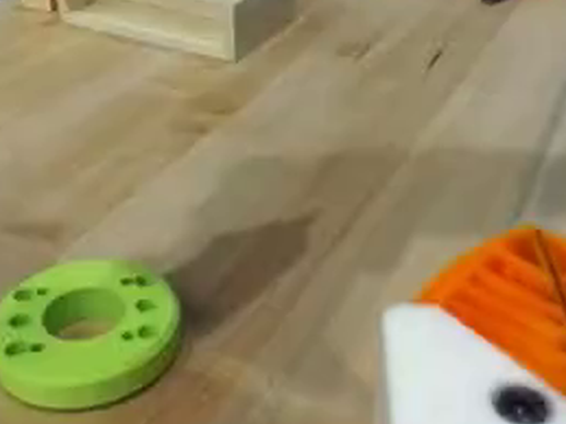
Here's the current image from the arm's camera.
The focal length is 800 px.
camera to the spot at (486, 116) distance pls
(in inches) 23.6 in
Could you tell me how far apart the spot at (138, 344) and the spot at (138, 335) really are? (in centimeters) 0.6 cm
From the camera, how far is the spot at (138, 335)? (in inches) 14.7 in
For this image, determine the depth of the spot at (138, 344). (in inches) 14.6 in
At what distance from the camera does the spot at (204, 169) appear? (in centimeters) 53.2 cm
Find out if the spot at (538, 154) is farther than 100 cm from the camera no
